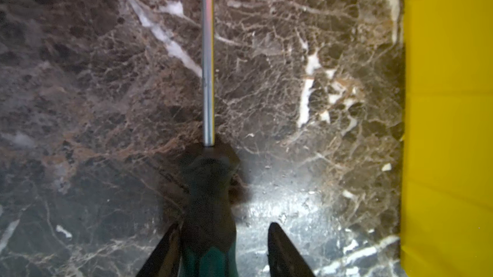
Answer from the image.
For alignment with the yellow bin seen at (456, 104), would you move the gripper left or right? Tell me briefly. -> My answer: right.
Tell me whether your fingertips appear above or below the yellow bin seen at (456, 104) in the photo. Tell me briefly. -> The fingertips appear below the yellow bin seen at (456, 104) in the photo.
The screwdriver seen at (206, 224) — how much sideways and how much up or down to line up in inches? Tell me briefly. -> Move 0.4in left and 0.4in up.
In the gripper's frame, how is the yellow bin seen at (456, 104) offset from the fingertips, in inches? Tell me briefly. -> Go 4.2in right, 2.2in up and 0.9in forward.
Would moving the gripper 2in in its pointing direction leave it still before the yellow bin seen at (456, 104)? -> Nope
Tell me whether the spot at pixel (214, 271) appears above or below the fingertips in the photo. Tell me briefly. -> In the photo, the spot at pixel (214, 271) is below the fingertips.
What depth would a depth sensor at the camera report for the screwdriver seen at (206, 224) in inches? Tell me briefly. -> About 3.5in from the camera.
